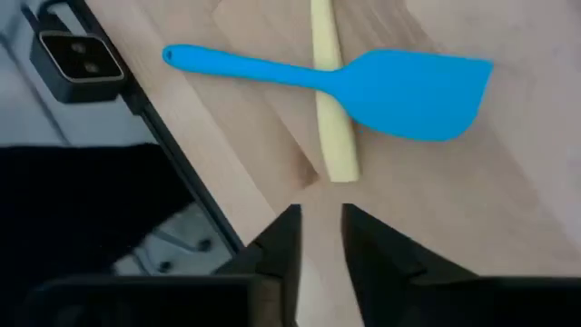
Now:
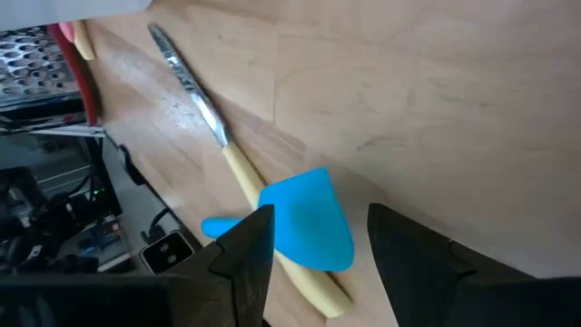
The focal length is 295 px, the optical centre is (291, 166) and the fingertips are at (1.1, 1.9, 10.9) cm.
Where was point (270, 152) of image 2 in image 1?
[372, 20]
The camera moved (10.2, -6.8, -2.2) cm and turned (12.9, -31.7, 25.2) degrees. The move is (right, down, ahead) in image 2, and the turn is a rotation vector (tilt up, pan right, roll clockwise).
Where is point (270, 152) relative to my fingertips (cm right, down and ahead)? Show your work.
Same point in image 1: (372, 20)
Lens distortion: small
With the camera's turn undone = (372, 20) rotated by (-12.9, 31.7, -25.2) degrees = (493, 4)
Disparity in x = 493 − 270 = 223 px
Pixels from centre = 493 − 291 = 202 px
Depth = (focal length × move right − pixels from centre × move ahead) / disparity = (295 × 10.2 − 202 × (-2.2)) / 223 = (3009 − (-444.4)) / 223 = 3453.4 / 223 = 15.5 cm
Right of the camera = (x − centre x) × depth / focal length = (270 − 291) × 15.5 / 295 = -1.1 cm
Down from the camera = (y − centre y) × depth / focal length = (152 − 166) × 15.5 / 295 = -0.7 cm
From the fingertips = (right, down, depth) − fingertips = (-1.1, -0.7, 15.5) − (1.1, 1.9, 10.9) = (-2.2, -2.6, 4.6) cm
Between the fingers? no
